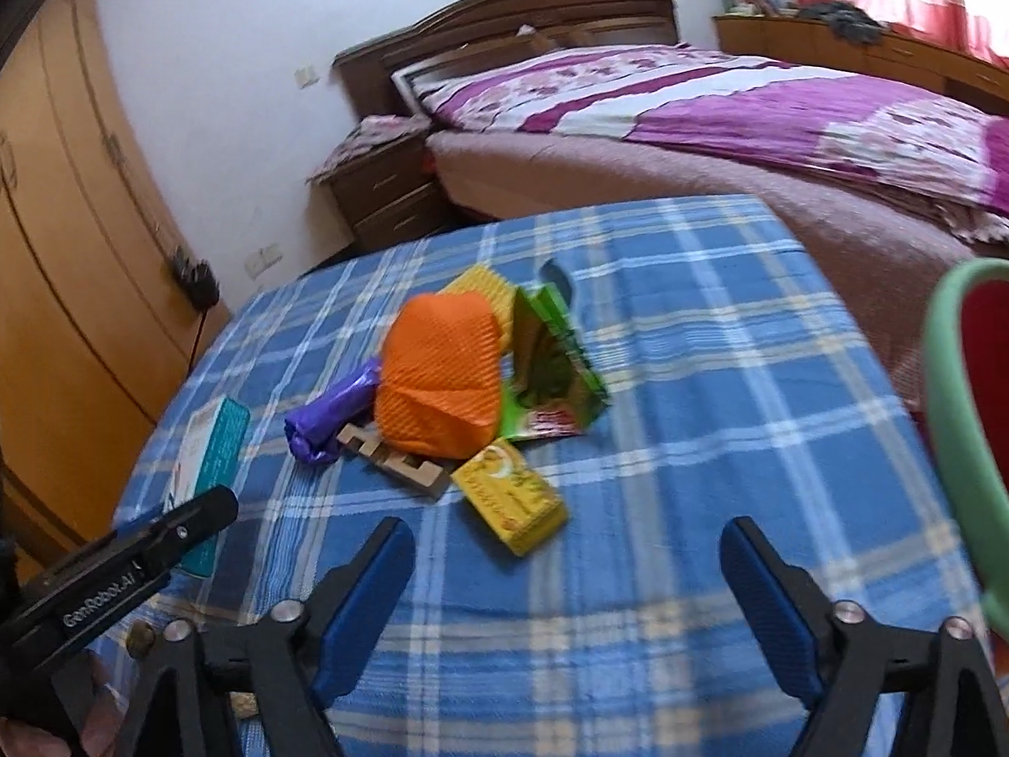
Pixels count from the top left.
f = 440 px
When the green packet located at (x=552, y=395) and the purple wrapper are slid together sideways, which edge of the green packet located at (x=552, y=395) makes contact, right or left? -> left
Suppose the purple wrapper gets carried past the green packet located at (x=552, y=395) to its far side. Would it go left or right across the image? -> right
